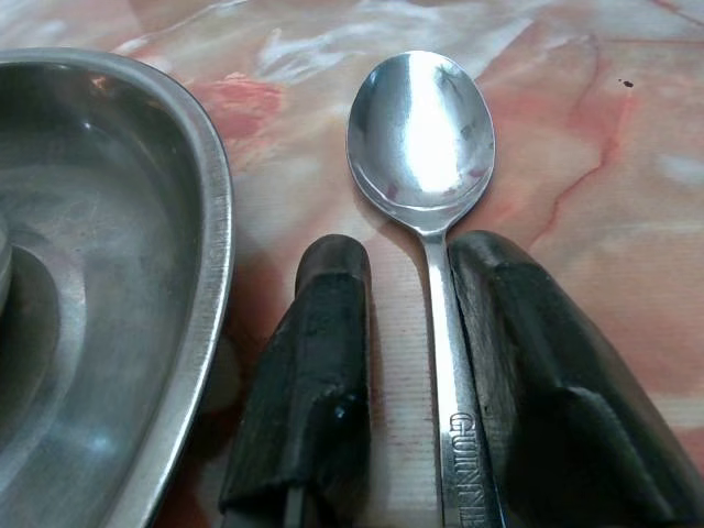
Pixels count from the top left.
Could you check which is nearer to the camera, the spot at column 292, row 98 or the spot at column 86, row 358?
spot at column 86, row 358
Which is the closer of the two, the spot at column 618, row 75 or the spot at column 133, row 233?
spot at column 133, row 233
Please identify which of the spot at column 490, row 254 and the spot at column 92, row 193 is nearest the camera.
spot at column 490, row 254
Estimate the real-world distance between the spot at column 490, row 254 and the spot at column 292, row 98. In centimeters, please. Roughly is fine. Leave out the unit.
11
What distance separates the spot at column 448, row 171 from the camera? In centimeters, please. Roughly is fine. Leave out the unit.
12
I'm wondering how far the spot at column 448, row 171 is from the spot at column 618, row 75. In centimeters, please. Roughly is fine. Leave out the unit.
8
